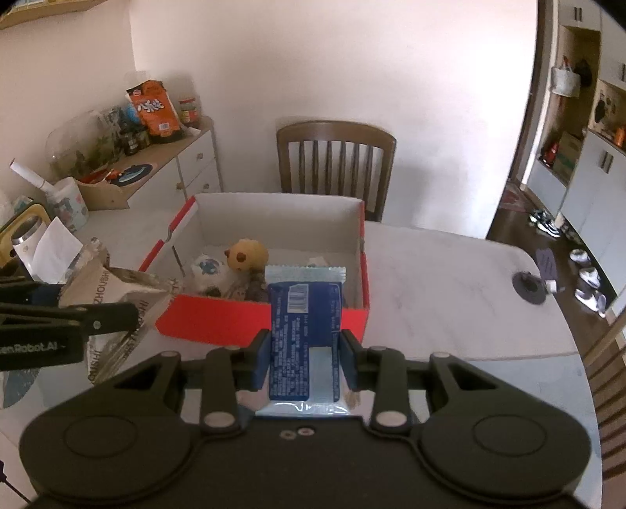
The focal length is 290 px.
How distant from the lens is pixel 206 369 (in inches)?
3.14

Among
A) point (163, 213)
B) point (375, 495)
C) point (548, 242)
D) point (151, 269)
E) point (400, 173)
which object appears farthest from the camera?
point (548, 242)

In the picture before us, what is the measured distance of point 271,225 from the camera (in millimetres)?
474

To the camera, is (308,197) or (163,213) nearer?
(308,197)

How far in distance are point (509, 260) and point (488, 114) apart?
0.76 meters

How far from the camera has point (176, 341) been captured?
0.37 meters

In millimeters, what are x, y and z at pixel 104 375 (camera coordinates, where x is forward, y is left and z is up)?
(146, 131, -69)

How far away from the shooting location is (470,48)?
70.0 centimetres

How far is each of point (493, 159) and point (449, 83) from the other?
37.6cm

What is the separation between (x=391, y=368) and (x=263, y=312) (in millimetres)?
222

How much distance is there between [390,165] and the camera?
3.325 ft

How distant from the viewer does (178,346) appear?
1.202 feet

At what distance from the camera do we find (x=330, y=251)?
0.50 m

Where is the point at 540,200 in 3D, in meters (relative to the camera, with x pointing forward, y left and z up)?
(2.029, -2.192, 0.635)

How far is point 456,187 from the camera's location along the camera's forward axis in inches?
43.92

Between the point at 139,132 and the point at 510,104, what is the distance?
1.43 m

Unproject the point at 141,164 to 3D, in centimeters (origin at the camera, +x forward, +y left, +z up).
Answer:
(77.6, 52.5, 32.9)

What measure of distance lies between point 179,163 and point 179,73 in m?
0.45

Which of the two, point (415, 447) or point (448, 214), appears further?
point (448, 214)

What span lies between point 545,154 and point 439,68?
2036mm

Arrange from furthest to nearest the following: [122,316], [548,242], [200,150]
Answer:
1. [548,242]
2. [200,150]
3. [122,316]

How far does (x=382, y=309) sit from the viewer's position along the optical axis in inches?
16.22

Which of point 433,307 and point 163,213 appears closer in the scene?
point 433,307
